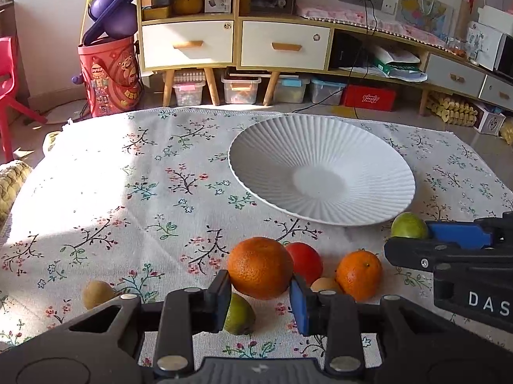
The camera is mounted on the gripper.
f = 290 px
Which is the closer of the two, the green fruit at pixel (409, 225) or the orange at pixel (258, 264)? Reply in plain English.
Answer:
Of the green fruit at pixel (409, 225) and the orange at pixel (258, 264), nearest the camera position is the orange.
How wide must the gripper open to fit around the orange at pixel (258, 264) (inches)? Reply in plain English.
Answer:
The orange at pixel (258, 264) is roughly 1.3 in across.
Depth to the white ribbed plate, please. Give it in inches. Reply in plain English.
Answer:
The range from the camera to the white ribbed plate is 14.3 in.
